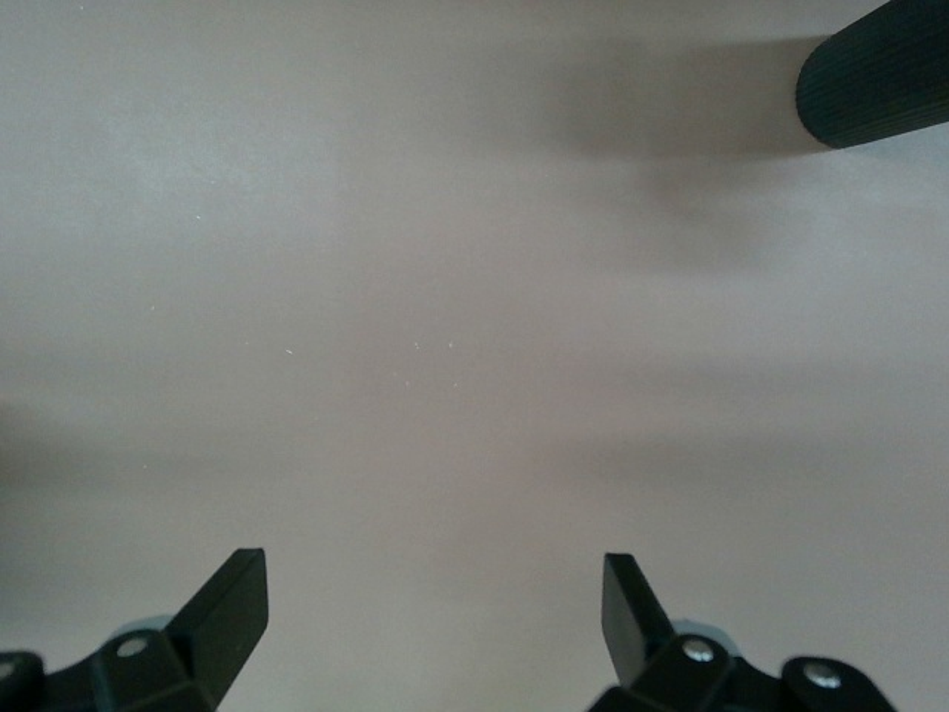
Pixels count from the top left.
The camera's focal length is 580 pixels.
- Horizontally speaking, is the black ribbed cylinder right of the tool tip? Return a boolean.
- true
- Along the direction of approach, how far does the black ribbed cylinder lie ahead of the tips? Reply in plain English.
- Approx. 0.26m.
